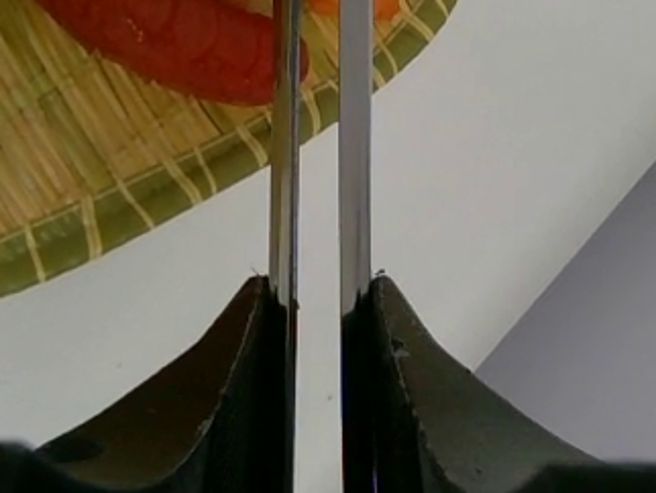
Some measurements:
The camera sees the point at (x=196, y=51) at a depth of 8.5 inches.
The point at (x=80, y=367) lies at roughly 11.2 inches from the camera.
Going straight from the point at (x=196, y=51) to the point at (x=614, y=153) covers 14.5 inches.
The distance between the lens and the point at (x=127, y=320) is 11.4 inches.
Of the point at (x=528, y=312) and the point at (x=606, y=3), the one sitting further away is the point at (x=528, y=312).
